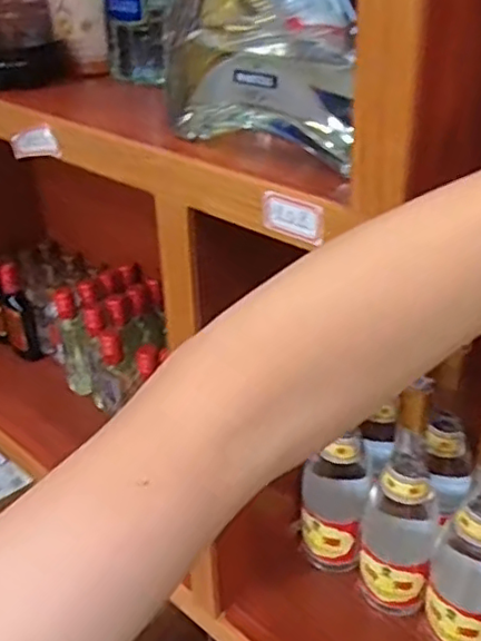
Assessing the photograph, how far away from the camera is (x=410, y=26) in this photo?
11.81 inches

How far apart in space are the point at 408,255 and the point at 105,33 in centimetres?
50.8

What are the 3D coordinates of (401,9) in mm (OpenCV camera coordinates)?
(73, -142, 299)

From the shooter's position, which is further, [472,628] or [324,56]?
[472,628]

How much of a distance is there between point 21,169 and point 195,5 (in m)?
0.740

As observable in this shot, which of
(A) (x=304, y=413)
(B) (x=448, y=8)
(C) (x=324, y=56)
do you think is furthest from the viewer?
(C) (x=324, y=56)

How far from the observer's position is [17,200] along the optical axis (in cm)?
118.9

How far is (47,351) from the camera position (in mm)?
1107

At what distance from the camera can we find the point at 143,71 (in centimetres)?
63.7

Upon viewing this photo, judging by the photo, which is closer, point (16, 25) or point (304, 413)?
point (304, 413)

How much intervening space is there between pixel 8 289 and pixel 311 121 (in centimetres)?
73.0

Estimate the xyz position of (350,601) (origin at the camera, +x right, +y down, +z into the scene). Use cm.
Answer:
(11.1, 28.1, 71.2)

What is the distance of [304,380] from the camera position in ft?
0.794

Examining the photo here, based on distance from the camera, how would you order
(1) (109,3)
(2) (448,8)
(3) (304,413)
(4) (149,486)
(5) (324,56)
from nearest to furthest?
(4) (149,486) → (3) (304,413) → (2) (448,8) → (5) (324,56) → (1) (109,3)

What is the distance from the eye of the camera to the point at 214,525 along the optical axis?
0.243 metres

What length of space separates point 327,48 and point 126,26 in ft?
0.992

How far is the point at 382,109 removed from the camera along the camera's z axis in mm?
328

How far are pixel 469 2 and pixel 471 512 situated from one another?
437 millimetres

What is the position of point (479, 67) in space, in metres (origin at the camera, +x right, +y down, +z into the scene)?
(0.129, -0.137, 0.355)

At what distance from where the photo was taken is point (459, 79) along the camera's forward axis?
34.2 cm

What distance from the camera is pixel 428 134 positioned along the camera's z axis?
33.5cm

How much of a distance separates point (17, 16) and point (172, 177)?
28.4 centimetres

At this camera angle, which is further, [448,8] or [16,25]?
[16,25]
